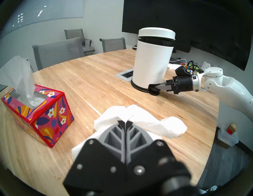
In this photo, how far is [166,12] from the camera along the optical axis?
0.91 metres

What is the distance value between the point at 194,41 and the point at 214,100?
0.73 meters

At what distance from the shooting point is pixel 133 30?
1274 mm

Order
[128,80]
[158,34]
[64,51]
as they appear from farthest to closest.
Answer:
1. [64,51]
2. [128,80]
3. [158,34]

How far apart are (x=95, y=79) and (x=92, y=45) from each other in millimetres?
2147

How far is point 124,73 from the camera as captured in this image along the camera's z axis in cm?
65.8

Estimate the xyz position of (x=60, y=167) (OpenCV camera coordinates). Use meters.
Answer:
(-0.170, 0.182, 0.204)

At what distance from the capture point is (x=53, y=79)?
521mm

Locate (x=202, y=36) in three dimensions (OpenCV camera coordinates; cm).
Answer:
(76.8, -60.9, 79.8)

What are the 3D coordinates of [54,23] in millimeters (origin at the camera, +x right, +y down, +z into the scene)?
(-1531, -1586, 1640)

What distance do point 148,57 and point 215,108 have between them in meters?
0.46

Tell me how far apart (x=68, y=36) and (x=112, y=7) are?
118.2 centimetres

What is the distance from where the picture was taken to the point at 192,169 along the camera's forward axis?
0.23 meters

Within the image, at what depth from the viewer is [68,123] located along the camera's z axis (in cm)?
29.7

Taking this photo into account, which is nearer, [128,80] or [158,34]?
[158,34]

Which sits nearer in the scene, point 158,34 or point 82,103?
point 158,34

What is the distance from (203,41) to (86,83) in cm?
115.2

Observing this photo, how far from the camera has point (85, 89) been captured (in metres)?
0.48

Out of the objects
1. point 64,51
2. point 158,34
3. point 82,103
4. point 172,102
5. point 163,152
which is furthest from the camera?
point 64,51

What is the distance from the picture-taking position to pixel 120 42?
1.30 meters

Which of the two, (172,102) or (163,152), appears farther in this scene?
(172,102)

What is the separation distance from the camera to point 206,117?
395mm

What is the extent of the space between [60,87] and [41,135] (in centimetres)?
33.4
